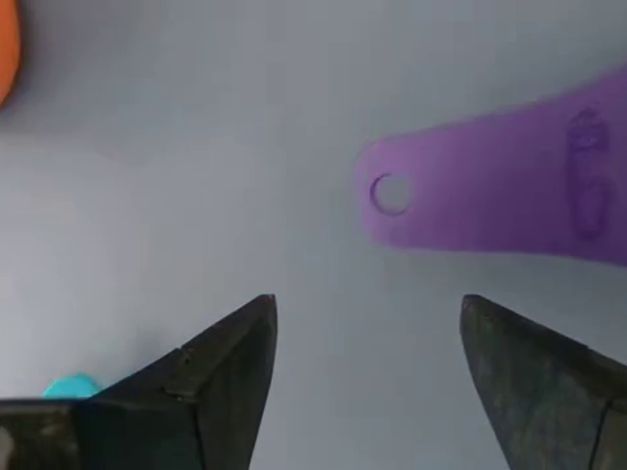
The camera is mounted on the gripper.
Question: From the spot at (400,307), how far is the purple plastic measuring cup seen at (589,184)? (Unit: cm)
Answer: 6.9 centimeters.

Question: which is nearer, the purple plastic measuring cup seen at (589,184) or the spot at (469,310)
Answer: The spot at (469,310).

Question: How much greater is the camera distance to the spot at (0,46) than to the spot at (618,56)? (Unit: cm)
Answer: 2.9 centimeters.

